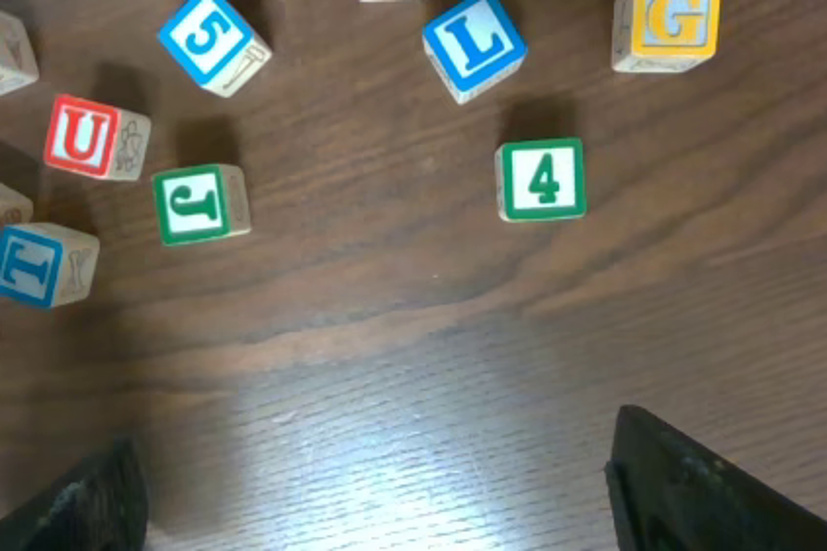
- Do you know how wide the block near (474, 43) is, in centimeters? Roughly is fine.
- about 3 centimeters
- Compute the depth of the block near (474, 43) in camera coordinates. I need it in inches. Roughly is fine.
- about 9 inches
